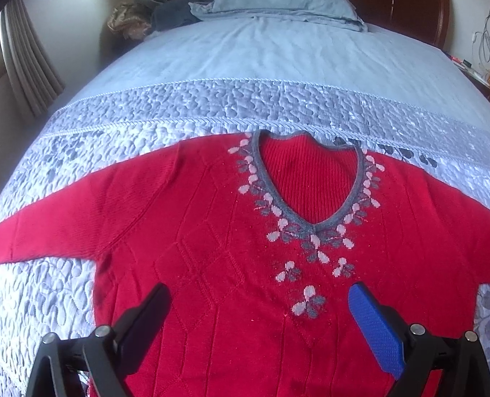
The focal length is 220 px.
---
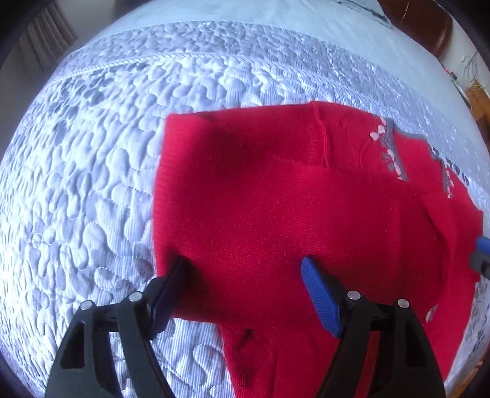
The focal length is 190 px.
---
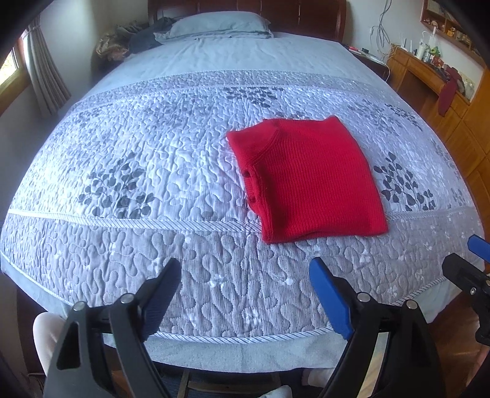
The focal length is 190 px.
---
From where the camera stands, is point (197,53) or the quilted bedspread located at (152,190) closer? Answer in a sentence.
Measured from the camera, the closer of point (197,53) and the quilted bedspread located at (152,190) is the quilted bedspread located at (152,190).
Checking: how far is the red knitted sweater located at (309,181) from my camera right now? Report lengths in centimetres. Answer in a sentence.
The distance from the camera to the red knitted sweater located at (309,181) is 27.1 centimetres.
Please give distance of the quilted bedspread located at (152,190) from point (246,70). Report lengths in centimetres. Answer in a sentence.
From the quilted bedspread located at (152,190) to point (246,70) it is 59.3 centimetres.
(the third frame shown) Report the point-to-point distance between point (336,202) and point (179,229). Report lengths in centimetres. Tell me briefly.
As the crow flies, point (336,202) to point (179,229) is 23.2 centimetres.
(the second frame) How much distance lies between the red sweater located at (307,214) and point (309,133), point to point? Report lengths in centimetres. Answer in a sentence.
A string stretched from the red sweater located at (307,214) to point (309,133) would measure 7.1 centimetres.
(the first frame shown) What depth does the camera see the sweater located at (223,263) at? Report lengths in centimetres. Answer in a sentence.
The distance from the camera to the sweater located at (223,263) is 19.9 centimetres.
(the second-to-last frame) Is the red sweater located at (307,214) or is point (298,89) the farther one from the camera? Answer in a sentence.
Between the red sweater located at (307,214) and point (298,89), the greater distance from the camera belongs to point (298,89).
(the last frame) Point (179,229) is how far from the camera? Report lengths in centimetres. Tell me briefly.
Point (179,229) is at a depth of 26.0 centimetres.
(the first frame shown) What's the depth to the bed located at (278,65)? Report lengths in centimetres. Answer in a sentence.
The distance from the camera to the bed located at (278,65) is 46.3 centimetres.
